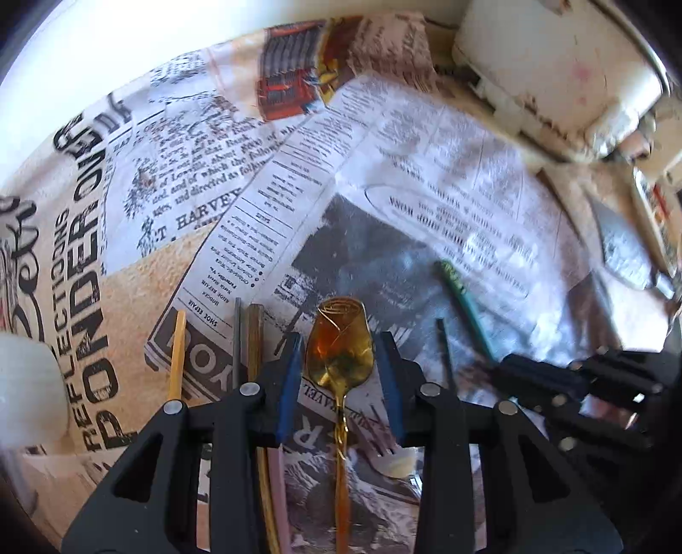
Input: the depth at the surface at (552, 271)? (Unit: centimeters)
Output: It's 16.3 centimeters away.
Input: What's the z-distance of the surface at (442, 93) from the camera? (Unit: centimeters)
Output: Depth: 21.6 centimeters.
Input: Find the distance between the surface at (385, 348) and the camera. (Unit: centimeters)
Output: It's roughly 10.1 centimeters from the lens.
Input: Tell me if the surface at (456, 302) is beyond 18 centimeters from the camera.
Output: Nope
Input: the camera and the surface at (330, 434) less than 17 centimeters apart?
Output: Yep
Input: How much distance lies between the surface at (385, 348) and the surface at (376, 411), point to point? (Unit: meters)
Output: My estimate is 0.046 meters.
